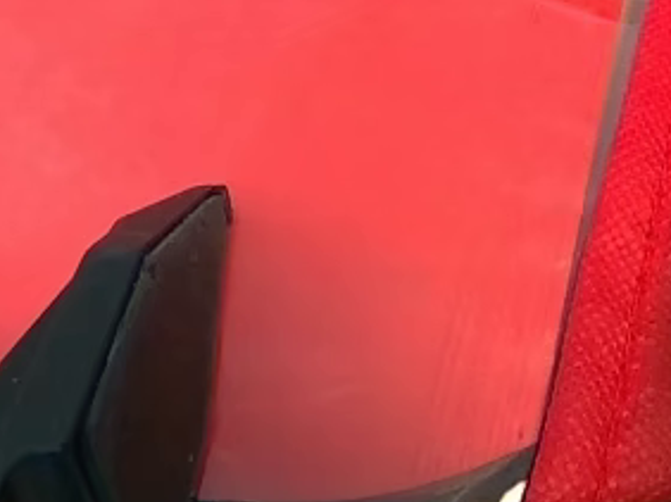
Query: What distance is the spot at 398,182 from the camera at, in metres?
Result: 0.128 m
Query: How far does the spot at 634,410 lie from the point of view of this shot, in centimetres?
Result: 11.1 cm
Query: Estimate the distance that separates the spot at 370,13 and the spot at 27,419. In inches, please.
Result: 3.3 in
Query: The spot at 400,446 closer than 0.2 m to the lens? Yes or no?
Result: Yes
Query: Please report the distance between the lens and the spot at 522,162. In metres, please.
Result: 0.128 m
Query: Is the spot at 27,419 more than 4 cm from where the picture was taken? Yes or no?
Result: Yes
